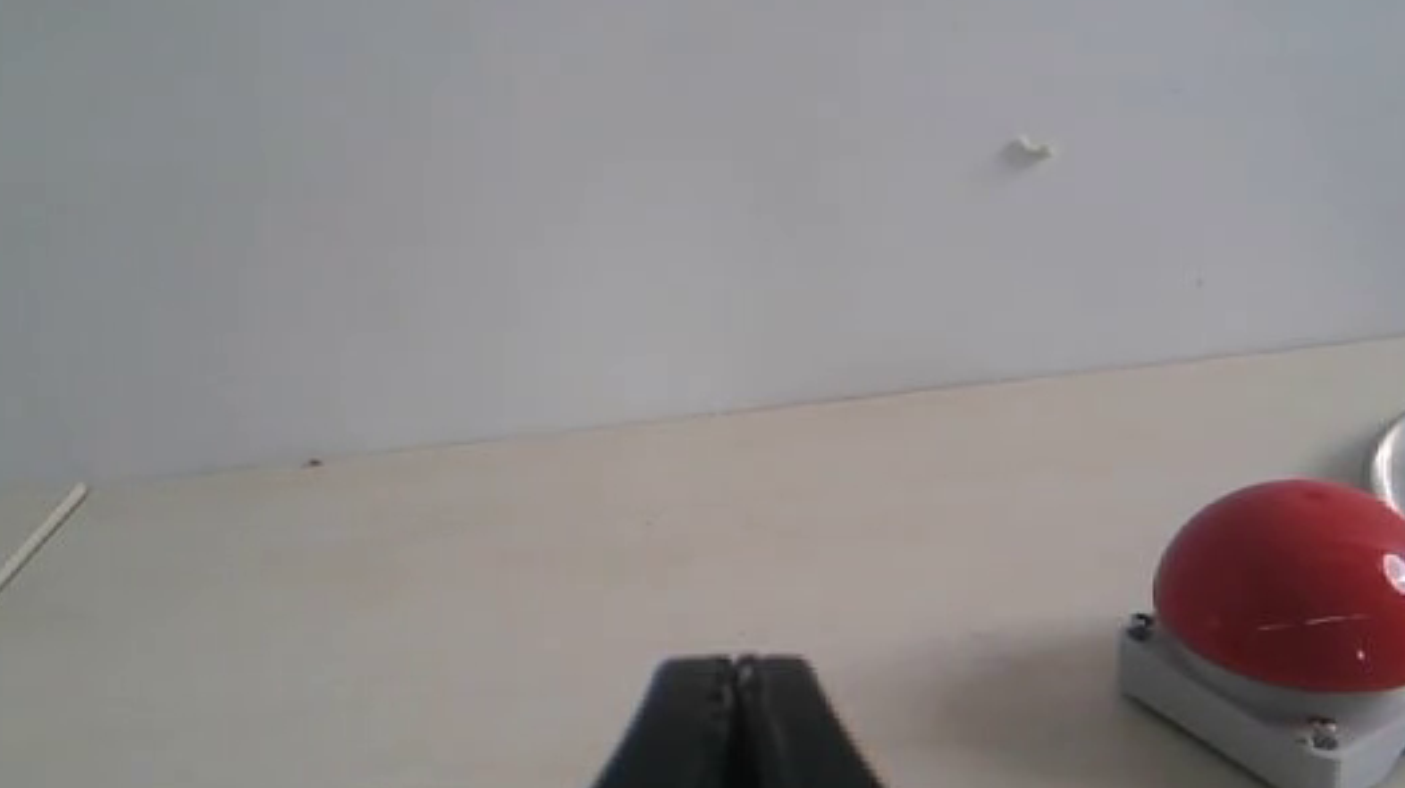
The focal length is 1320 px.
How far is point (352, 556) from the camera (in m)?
0.62
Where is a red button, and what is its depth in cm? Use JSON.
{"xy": [1296, 582], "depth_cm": 40.2}
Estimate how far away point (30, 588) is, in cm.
62.8
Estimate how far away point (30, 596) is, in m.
0.62
